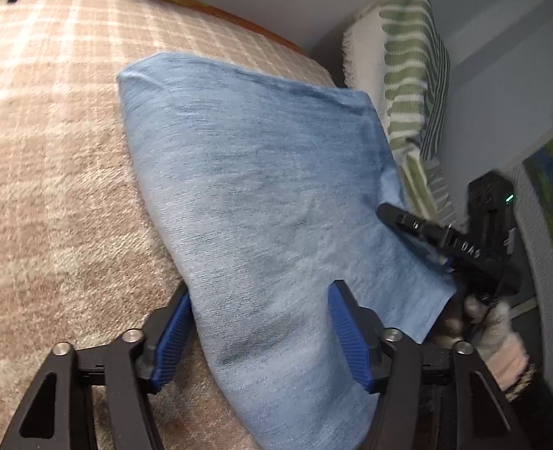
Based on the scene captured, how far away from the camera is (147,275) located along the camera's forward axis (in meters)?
0.123

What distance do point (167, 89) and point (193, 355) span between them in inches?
6.29

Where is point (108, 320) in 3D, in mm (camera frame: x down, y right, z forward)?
(47, -80, 99)

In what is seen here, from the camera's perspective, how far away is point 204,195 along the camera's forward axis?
0.414 feet

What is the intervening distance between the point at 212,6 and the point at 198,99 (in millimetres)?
401

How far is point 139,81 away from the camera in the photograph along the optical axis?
13.5 cm

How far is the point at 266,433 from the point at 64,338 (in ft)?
0.355

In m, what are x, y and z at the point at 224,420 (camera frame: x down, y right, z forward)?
(0.108, -0.027, 0.111)

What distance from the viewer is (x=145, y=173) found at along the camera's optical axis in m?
0.127

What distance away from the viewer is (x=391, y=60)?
487 millimetres

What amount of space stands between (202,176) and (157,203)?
28 millimetres

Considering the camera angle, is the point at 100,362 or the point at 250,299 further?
the point at 250,299

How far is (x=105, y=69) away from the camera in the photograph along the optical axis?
5.97 inches

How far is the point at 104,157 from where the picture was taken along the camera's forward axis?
13.0cm

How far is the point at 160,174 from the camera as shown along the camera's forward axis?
12.4 centimetres

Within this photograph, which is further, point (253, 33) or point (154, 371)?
point (253, 33)

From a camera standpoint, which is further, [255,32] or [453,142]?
[453,142]

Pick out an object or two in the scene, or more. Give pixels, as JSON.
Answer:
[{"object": "plaid bed", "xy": [38, 126]}]
